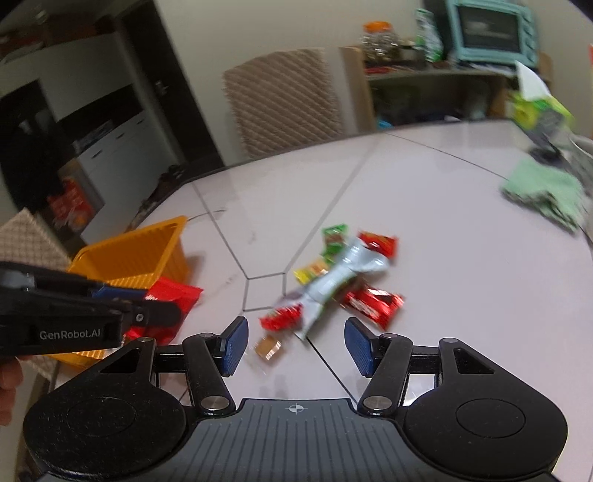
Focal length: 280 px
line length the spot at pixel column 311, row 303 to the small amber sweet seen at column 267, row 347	6 cm
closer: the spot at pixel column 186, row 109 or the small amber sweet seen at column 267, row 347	the small amber sweet seen at column 267, row 347
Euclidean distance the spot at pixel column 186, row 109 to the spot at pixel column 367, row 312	315 cm
